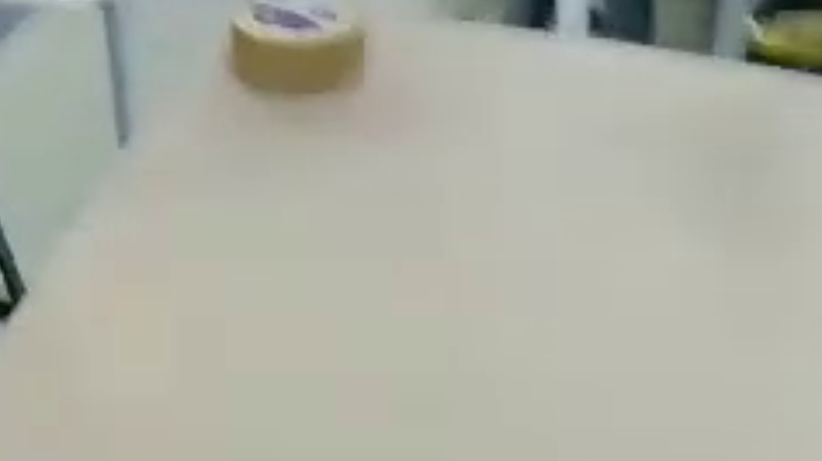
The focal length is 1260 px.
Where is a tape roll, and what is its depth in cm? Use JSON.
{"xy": [286, 43], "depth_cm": 93.8}
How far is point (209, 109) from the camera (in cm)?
95.0
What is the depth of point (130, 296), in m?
0.790
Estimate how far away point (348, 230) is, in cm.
83.8
